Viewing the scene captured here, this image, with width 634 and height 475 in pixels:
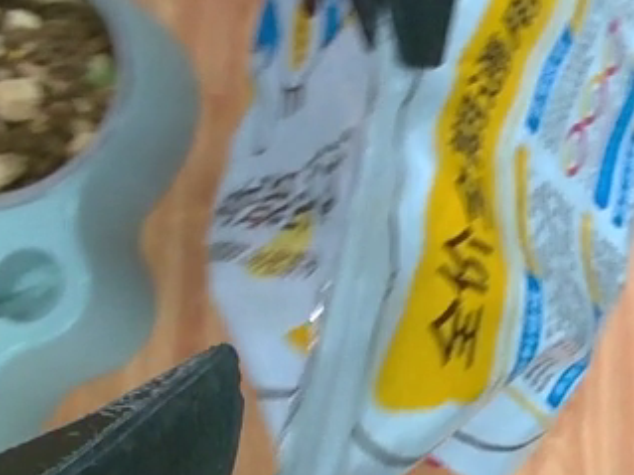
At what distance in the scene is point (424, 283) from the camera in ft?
0.610

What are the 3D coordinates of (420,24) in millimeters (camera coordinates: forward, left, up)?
(170, -21, 42)

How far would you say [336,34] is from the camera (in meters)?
0.229

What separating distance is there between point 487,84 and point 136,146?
275 millimetres

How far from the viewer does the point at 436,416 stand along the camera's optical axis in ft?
0.645

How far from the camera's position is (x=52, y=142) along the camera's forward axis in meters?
0.453

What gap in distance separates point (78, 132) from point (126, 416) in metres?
0.361

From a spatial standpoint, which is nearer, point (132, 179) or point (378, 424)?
point (378, 424)

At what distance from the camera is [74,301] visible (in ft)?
1.370

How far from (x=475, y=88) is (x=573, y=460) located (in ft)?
0.889

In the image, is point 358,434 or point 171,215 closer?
point 358,434

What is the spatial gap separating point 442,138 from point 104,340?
0.288 metres

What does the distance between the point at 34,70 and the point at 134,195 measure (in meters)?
0.075

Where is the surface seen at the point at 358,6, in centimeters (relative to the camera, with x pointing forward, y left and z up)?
(17.3, -0.9, 4.5)

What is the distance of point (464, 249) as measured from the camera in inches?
7.70

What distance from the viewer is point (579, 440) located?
41.1 cm

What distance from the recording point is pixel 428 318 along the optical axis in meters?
0.187

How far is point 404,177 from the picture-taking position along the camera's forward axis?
0.181 metres

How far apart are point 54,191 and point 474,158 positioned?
27.6 cm

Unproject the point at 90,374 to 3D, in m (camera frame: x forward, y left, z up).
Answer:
(0.454, 0.109, -0.069)

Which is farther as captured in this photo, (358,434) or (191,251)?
(191,251)
